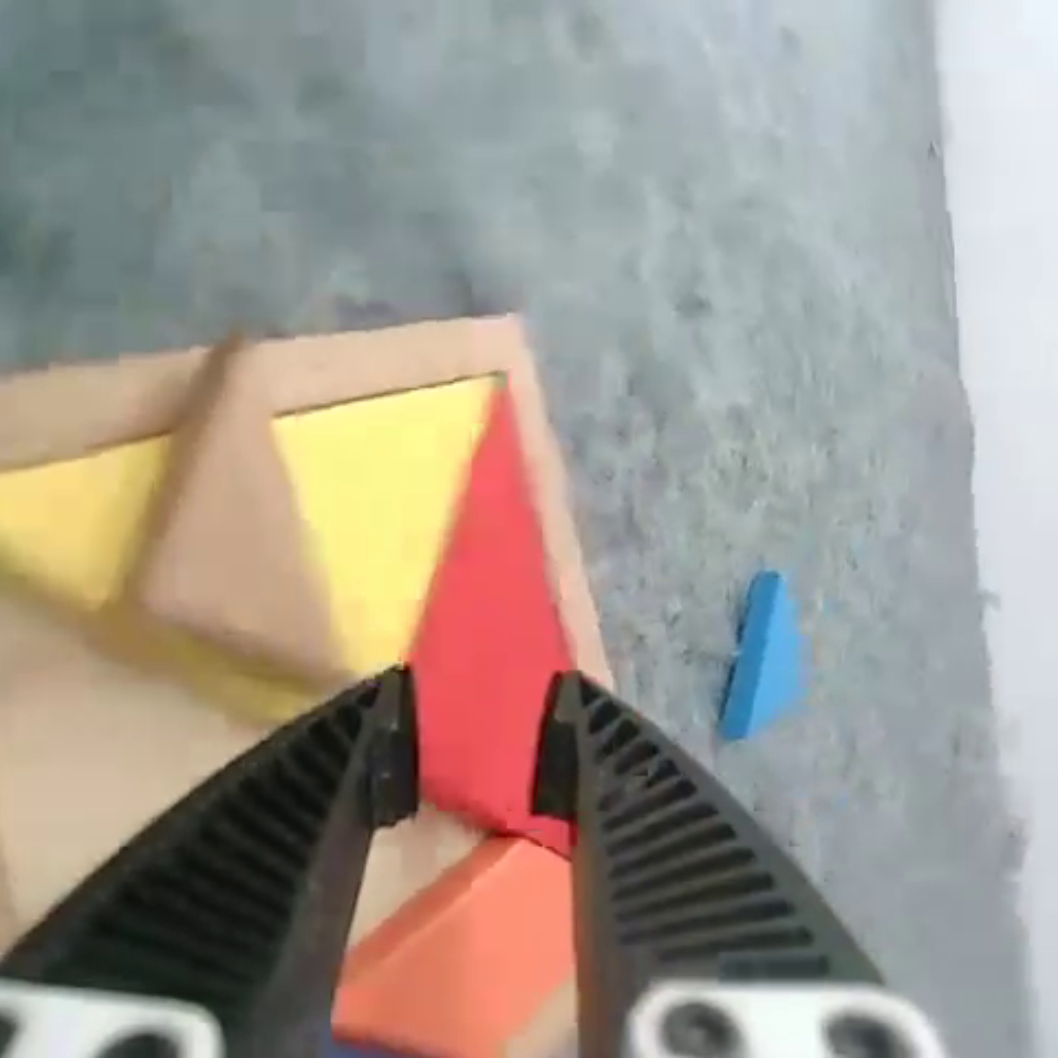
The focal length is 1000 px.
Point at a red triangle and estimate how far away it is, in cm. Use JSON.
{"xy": [488, 644], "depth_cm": 17.2}
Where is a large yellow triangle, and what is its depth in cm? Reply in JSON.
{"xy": [375, 463], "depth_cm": 15.7}
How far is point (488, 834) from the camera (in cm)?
17.4
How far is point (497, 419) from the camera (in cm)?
18.4
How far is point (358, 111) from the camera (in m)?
0.182
